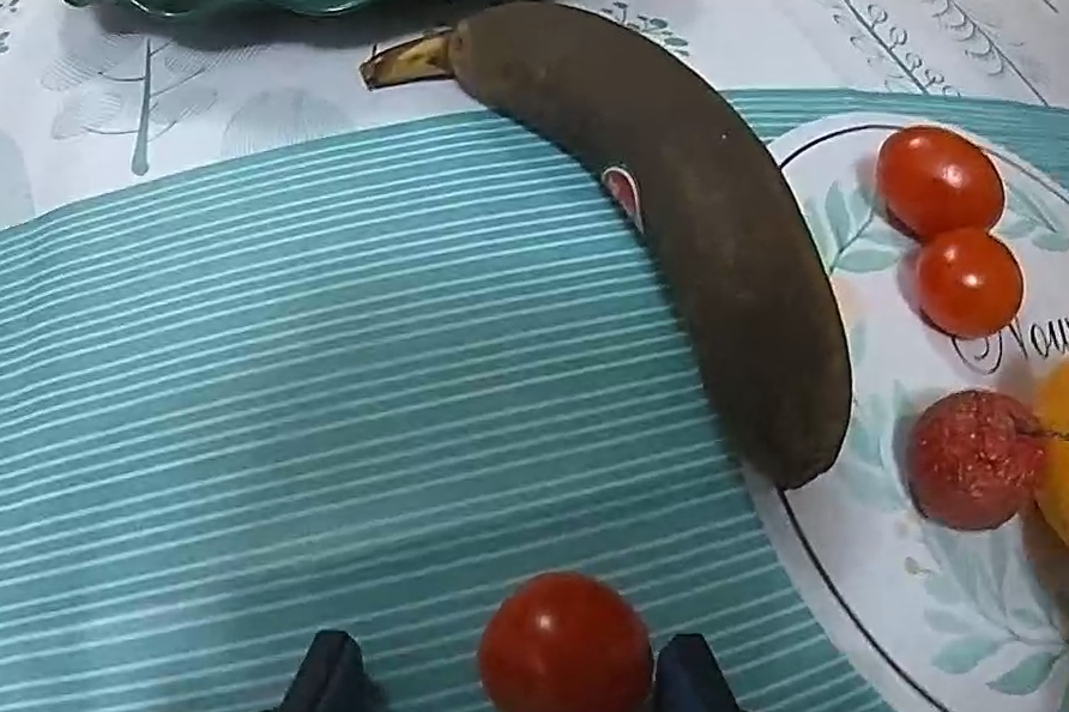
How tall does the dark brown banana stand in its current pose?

Its top is 3.1 cm up.

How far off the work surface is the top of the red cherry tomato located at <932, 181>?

It reaches 2.9 cm.

